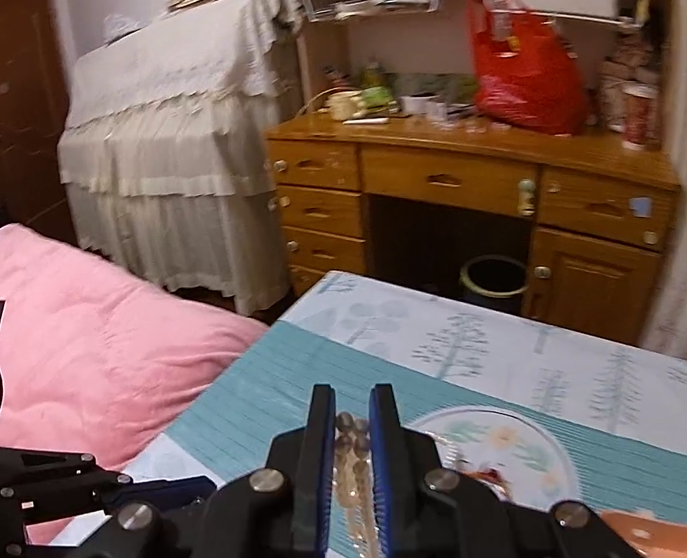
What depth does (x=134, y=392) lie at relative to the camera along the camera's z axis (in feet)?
2.185

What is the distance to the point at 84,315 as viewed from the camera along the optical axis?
87.7 centimetres

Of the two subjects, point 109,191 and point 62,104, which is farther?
point 62,104

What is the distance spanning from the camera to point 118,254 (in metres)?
1.877

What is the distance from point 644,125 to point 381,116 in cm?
76.2

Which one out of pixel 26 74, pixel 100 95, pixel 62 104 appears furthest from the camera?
pixel 62 104

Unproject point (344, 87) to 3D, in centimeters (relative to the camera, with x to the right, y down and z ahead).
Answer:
(0.3, -68.4, 142.0)

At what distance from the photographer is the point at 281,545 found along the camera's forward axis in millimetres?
66

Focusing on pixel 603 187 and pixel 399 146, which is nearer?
pixel 603 187

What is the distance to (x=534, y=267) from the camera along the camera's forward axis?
3.354 ft

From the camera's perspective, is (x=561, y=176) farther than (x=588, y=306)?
No

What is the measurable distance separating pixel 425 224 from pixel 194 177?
2.728 ft

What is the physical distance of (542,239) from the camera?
0.973m

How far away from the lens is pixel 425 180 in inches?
42.35

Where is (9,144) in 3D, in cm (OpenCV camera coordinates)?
(-244.5, -98.9, 229.9)

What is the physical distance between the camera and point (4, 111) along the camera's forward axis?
7.154 feet

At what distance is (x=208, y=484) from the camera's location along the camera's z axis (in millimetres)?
194

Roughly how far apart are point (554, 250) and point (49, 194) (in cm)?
333.2

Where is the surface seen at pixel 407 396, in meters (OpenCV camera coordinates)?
(0.071, 0.130, 0.459)

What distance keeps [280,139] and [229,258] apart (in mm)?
486

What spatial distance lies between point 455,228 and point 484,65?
602mm

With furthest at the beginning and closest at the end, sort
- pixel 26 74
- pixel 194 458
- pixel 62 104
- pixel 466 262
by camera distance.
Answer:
pixel 62 104, pixel 26 74, pixel 466 262, pixel 194 458

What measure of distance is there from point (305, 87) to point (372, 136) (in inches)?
18.46
